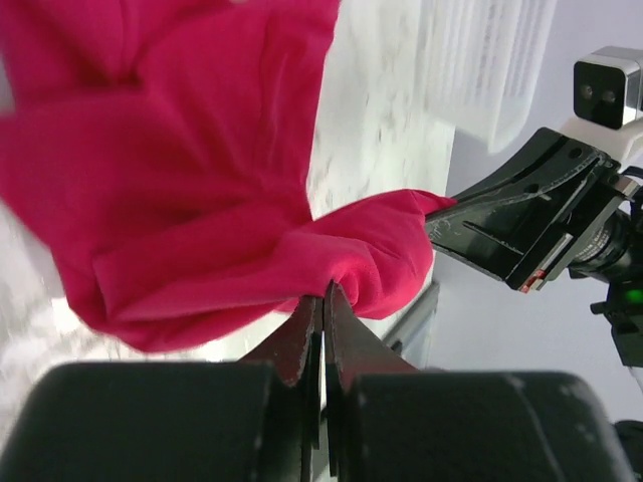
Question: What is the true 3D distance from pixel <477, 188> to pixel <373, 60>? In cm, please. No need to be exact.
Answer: I get 22 cm.

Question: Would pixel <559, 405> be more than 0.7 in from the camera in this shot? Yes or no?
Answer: yes

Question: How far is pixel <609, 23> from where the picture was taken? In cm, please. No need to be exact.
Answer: The depth is 57 cm.

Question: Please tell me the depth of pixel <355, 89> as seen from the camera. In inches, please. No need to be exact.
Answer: I'd estimate 16 in.

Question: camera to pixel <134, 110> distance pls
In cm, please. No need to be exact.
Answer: Somewhere near 21 cm.

